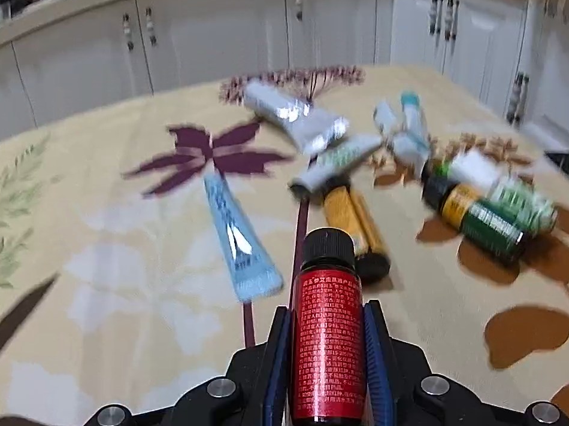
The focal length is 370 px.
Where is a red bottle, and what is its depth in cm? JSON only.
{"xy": [326, 346], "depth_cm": 10.0}
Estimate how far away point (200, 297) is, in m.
0.175
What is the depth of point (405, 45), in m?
1.047
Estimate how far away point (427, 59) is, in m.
0.947
